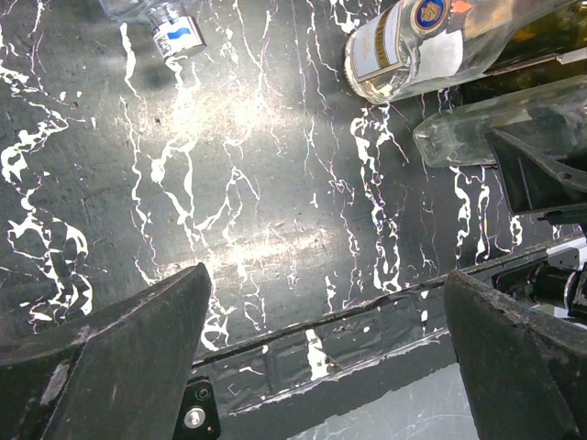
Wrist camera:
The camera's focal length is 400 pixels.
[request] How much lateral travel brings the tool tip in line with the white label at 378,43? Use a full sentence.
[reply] The side-to-side move that centers the gripper on the white label at 378,43 is 4.8 centimetres to the right.
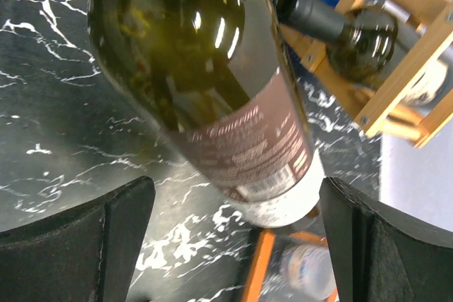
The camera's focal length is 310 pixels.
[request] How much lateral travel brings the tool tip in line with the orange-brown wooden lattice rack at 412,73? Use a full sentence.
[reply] The side-to-side move that centers the gripper on the orange-brown wooden lattice rack at 412,73 is 14.3 centimetres to the right.
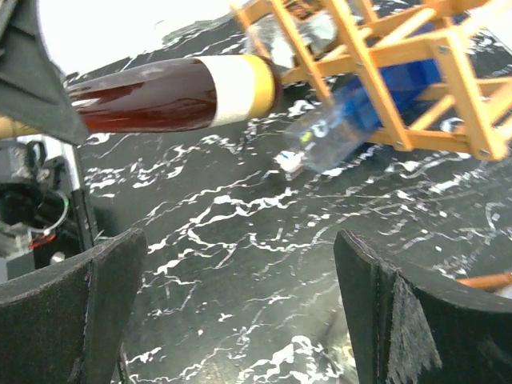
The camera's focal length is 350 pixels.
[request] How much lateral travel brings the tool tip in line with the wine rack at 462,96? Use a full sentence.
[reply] The side-to-side move that centers the gripper on the wine rack at 462,96 is 18.5 centimetres to the right.
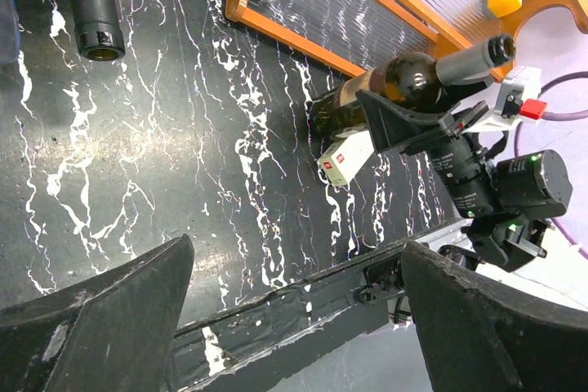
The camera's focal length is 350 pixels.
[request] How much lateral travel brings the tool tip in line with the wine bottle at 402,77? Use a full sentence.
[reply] The side-to-side move that centers the gripper on the wine bottle at 402,77 is 11.5 centimetres to the right.
